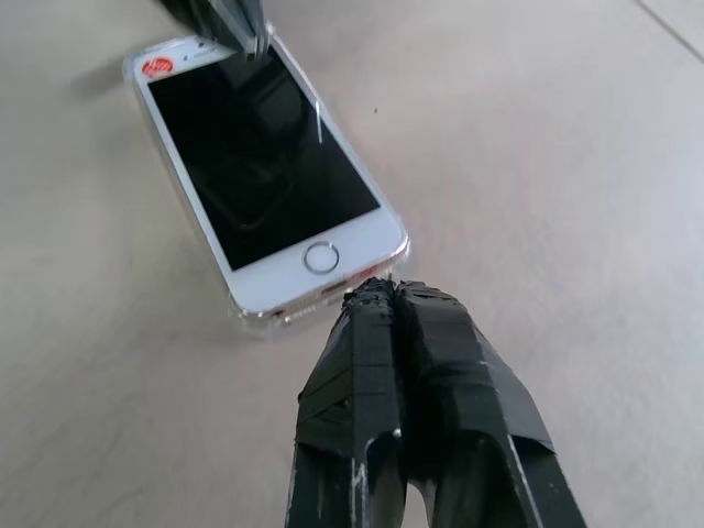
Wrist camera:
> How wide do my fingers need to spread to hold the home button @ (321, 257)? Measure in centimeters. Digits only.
1.1
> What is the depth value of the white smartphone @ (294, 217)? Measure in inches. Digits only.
5.6
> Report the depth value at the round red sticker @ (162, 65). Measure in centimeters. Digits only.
17.2
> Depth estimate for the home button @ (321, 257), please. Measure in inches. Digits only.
5.4
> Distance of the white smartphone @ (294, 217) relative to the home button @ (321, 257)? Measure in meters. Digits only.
0.017
